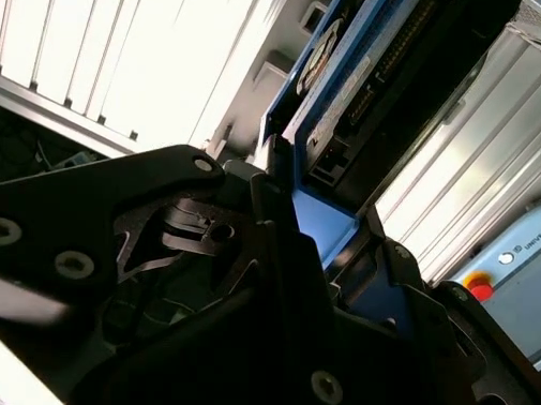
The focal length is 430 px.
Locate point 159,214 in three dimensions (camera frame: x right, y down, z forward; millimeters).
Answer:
(-27, 3, 104)

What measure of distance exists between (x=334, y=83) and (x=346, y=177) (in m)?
0.03

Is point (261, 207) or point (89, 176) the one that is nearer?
point (89, 176)

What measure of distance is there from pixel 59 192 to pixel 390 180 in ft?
0.32

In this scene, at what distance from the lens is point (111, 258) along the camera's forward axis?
0.07 m

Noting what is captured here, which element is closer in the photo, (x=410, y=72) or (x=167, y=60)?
(x=410, y=72)

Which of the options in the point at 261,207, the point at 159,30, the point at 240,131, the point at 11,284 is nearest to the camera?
the point at 11,284

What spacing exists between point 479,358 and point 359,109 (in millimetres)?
77

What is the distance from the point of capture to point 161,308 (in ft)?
5.69

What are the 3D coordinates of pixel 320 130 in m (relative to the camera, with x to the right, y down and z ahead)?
(0.017, -0.024, 0.142)

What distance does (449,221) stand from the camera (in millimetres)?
536

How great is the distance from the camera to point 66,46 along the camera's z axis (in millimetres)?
455

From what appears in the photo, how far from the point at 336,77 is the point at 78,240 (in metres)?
0.10

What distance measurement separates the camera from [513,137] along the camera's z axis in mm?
476

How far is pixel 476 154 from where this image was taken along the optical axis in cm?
48.9

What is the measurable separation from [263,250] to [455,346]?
4.8cm

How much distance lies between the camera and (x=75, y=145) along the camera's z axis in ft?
4.64

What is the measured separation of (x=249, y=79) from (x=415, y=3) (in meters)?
0.35

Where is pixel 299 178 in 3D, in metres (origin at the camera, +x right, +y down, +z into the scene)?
(0.009, -0.008, 0.136)

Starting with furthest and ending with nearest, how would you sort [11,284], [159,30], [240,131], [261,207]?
[240,131] > [159,30] > [261,207] > [11,284]

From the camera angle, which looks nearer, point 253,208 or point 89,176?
point 89,176

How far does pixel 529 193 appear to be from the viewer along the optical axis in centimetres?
50.8

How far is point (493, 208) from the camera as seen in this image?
1.712ft
